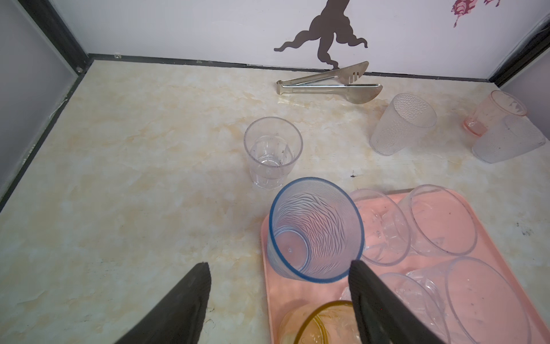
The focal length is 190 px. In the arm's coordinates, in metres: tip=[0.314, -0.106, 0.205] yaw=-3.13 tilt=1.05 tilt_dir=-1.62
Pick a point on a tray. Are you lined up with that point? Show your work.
Tray: at (289, 293)
Spot straight below the gripper: (261, 290)
Gap right in the picture ≈ 0.038 m
Gap up in the picture ≈ -0.002 m
Picture right, in the arm's axes = (cos(yaw), sin(yaw)) = (cos(-3.13), sin(-3.13)) = (-1.000, -0.012)
Picture up, in the arm's axes = (-sin(yaw), cos(yaw)) = (0.012, -1.000)
Move = gap right * picture right + gap up * picture up = 0.038 * (-1.000, -0.012) + (-0.002) * (0.012, -1.000) = (-0.038, 0.002) m
New position = tip + move = (0.314, -0.106) + (-0.038, 0.002) = (0.276, -0.104) m
Length of the move = sqrt((-0.038)^2 + 0.002^2) = 0.038 m
Lined up (within 0.02 m)? 0.038 >= 0.02, so no
